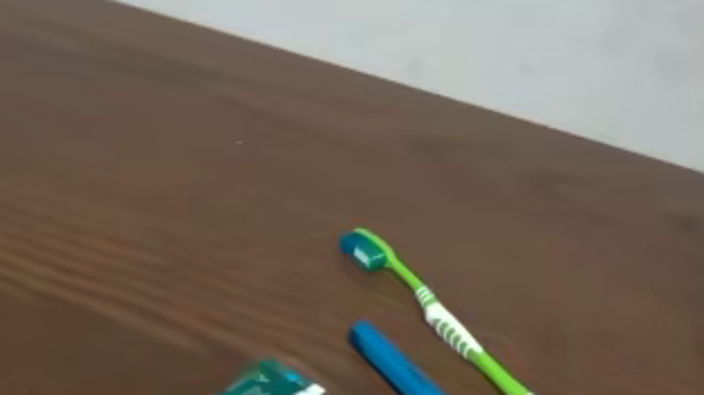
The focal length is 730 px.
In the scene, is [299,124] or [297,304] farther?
[299,124]

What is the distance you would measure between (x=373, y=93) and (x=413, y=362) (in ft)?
0.980

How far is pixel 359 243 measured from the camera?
401 millimetres

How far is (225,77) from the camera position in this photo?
1.849 feet

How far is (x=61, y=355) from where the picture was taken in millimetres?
312

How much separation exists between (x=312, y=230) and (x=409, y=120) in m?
0.178

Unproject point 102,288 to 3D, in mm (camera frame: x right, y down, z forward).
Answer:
(-116, 43, 350)

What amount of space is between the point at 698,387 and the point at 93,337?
30.1 cm

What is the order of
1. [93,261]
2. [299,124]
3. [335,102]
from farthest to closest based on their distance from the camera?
[335,102] → [299,124] → [93,261]

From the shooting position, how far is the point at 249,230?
1.342 feet

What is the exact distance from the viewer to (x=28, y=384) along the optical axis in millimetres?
296

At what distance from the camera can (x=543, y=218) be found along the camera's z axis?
0.481 metres

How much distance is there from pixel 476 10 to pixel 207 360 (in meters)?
0.370

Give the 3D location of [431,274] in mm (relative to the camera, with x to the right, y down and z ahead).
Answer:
(45, 44, 407)

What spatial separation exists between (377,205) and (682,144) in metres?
0.296

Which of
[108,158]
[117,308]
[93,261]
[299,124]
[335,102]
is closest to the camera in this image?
[117,308]

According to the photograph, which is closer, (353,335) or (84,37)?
(353,335)

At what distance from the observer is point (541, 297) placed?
0.407 m

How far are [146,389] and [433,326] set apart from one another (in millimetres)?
139

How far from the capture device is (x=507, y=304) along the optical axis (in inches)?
15.65

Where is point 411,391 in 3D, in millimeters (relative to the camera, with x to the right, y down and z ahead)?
(26, 85, 315)

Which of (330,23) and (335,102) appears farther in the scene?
(330,23)

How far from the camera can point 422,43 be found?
0.598 meters
